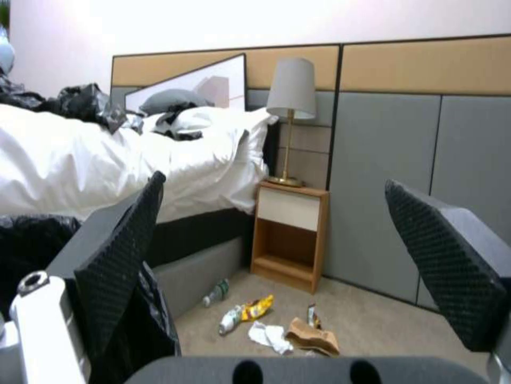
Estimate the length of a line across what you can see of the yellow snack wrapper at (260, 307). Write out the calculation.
Actual size: about 14.6 cm
Edges: (241, 314), (272, 303)
Apparent size = sqrt((272 - 241)^2 + (314 - 303)^2) = 33 px
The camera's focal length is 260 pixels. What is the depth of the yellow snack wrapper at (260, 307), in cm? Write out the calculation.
Depth = focal length * actual size / apparent size = 260 * 14.6 / 33 = 115.0 cm
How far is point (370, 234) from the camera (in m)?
1.526
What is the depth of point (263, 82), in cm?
177.8
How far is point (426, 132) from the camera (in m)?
1.392
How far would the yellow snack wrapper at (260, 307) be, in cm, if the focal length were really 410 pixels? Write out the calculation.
Depth = focal length * actual size / apparent size = 410 * 14.6 / 33 = 181.4 cm
